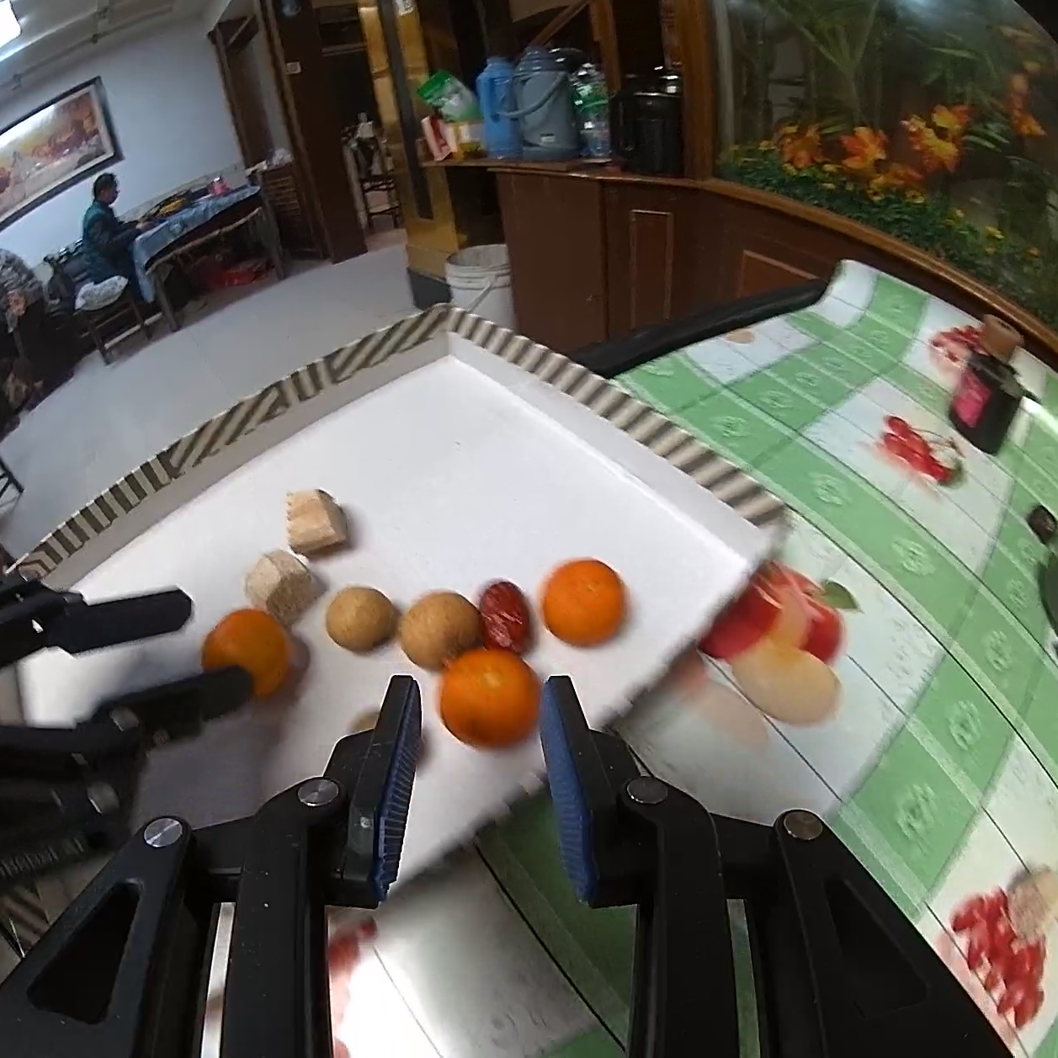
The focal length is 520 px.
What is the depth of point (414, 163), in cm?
158.2
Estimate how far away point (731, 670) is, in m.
0.173
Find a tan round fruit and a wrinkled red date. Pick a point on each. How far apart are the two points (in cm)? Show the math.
Tan round fruit: pixel (362, 619), depth ≈ 17.9 cm
Wrinkled red date: pixel (507, 626), depth ≈ 17.7 cm
Gap across the image ≈ 5.1 cm
Depth gap = 17.9 − 17.7 = 0.2 cm
Straight-line distance = √(gap across the image² + depth gap²) = √(5.1² + 0.2²) = 5.1 cm
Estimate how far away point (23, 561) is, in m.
0.194
